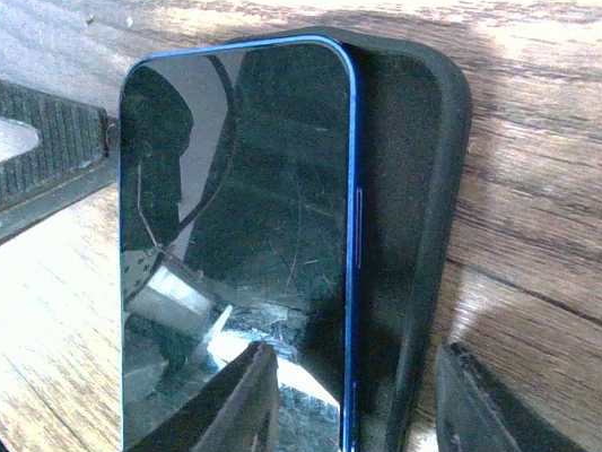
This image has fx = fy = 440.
Where's the black phone case seen at (415, 103) relative to you, gripper frame, all three ways (centimeters)? 1.2 cm right, then 5.3 cm up, then 2.2 cm forward
